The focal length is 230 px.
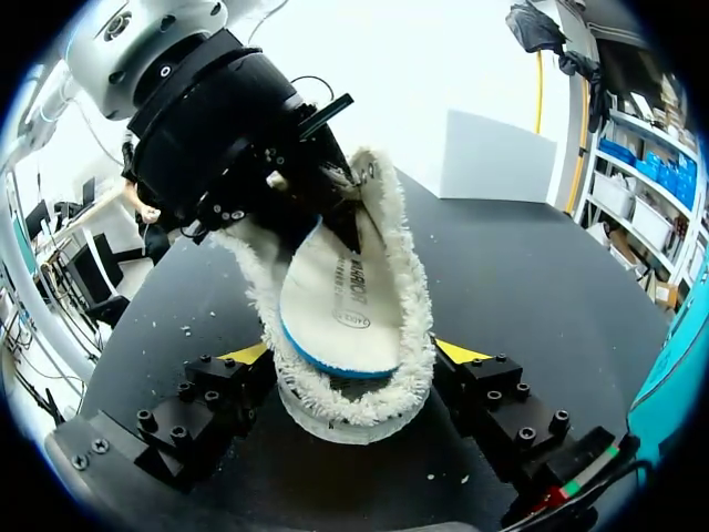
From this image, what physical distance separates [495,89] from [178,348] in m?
1.932

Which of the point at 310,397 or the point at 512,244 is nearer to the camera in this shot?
the point at 310,397

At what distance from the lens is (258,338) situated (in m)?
0.135

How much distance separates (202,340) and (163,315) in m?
0.058

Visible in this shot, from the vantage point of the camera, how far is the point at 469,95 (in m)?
1.096

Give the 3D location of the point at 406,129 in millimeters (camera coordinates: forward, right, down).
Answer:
(405, 103, -265)

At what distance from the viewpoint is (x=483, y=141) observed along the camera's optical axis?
11.34 inches

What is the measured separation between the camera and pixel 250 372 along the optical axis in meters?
0.075

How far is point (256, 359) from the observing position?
3.25 inches

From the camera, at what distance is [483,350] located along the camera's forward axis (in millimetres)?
123

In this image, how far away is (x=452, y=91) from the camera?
1.070 metres

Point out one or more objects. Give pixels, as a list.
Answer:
- insole [339,305]

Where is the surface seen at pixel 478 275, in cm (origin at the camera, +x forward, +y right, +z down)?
(18.4, 10.8, 1.1)

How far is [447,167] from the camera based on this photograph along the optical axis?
31.2 cm

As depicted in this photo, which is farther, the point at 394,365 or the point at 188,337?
the point at 188,337

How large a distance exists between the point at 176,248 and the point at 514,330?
1.165 ft

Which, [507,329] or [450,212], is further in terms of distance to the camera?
[450,212]

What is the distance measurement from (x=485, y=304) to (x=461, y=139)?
0.257 metres
